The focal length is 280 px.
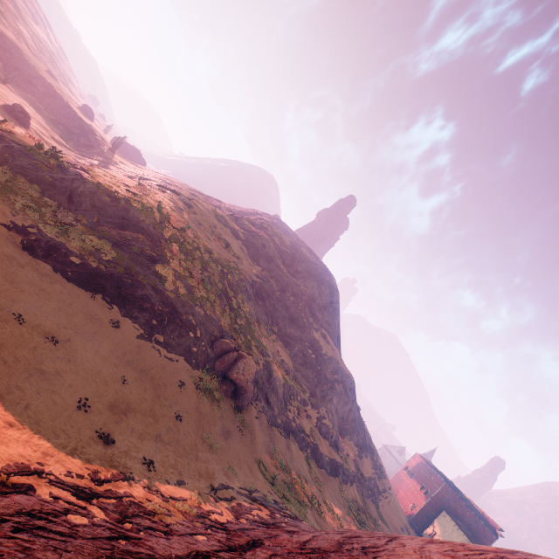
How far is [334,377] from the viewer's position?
4303 cm

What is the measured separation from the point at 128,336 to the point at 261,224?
45.3 m

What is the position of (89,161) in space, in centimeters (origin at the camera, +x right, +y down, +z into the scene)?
(-2906, -1810, 4275)

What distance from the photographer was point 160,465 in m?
11.2

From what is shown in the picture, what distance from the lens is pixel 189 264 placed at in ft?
84.1

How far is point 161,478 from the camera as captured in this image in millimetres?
10406

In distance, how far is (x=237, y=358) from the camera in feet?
77.9

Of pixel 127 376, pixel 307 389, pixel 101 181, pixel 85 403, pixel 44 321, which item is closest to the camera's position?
pixel 85 403

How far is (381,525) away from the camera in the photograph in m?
35.6

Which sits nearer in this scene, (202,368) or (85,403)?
(85,403)

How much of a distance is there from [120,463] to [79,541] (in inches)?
194

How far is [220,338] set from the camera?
78.8ft

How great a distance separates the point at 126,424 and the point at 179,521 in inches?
192

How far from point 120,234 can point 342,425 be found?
42720mm

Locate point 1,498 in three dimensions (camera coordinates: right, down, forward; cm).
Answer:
(-558, 439, 561)

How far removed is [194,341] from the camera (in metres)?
20.9

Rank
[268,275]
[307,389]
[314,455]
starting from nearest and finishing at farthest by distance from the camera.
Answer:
1. [314,455]
2. [307,389]
3. [268,275]

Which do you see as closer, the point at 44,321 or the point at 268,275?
the point at 44,321

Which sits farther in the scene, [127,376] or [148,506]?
[127,376]

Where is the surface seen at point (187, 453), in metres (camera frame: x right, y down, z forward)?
(-4.49, 8.48, 13.61)

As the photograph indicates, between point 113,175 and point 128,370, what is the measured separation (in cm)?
1820

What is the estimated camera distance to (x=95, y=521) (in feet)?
21.0

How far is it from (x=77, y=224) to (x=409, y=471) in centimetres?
8238
